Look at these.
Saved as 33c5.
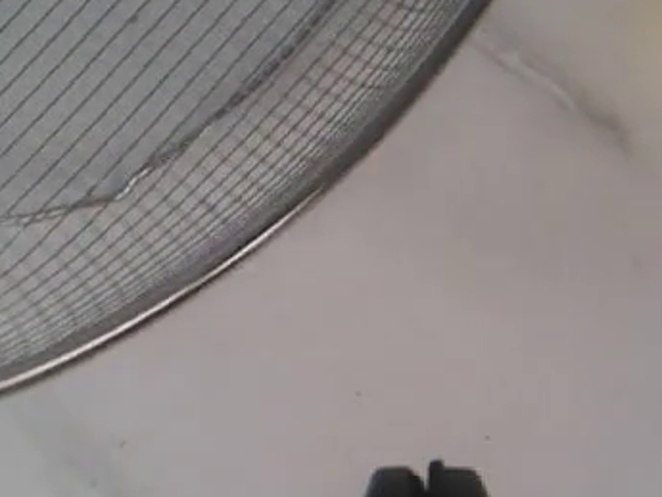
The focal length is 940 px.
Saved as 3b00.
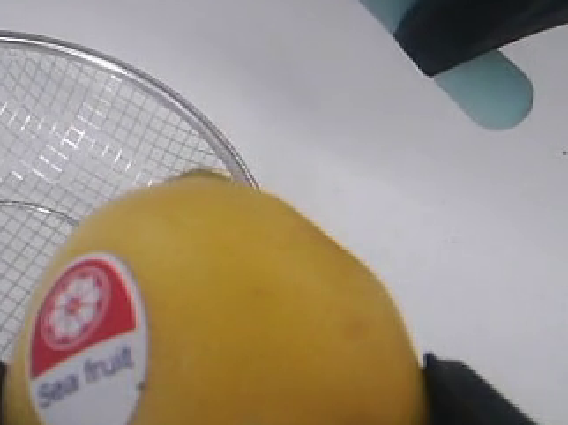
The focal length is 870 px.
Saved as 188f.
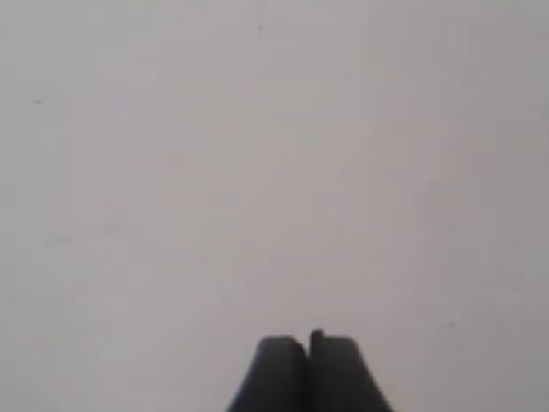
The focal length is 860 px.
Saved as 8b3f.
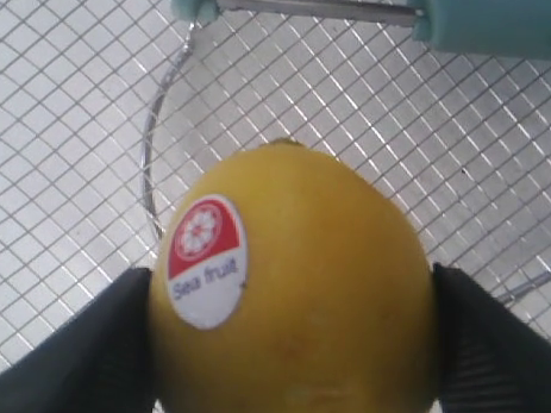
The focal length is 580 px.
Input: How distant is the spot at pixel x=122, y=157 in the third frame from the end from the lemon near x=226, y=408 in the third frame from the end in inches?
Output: 11.7
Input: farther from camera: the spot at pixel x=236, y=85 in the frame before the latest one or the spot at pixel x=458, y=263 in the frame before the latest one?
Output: spot at pixel x=236, y=85 in the frame before the latest one
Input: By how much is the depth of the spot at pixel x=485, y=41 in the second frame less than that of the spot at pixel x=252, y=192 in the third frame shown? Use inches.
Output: 1.7
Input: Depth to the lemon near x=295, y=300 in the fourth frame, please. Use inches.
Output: 3.7
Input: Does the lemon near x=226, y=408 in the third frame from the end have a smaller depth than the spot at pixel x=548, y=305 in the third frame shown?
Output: yes
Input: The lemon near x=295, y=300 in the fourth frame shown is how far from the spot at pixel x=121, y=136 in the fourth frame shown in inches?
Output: 3.8
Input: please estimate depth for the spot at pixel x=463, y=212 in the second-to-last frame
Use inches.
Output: 10.7
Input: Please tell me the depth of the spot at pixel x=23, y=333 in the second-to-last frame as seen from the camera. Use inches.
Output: 10.0
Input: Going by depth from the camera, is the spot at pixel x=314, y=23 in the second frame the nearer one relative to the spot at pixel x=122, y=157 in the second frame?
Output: no
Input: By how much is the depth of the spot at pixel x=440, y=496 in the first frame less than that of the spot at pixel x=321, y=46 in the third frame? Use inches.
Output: 8.6
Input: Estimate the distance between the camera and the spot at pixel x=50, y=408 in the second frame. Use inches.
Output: 3.8
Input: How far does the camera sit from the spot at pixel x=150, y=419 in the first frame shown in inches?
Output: 11.2
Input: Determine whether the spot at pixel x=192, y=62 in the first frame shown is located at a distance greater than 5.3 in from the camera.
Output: yes
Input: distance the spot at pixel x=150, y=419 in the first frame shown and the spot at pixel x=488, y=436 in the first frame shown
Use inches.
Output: 4.0
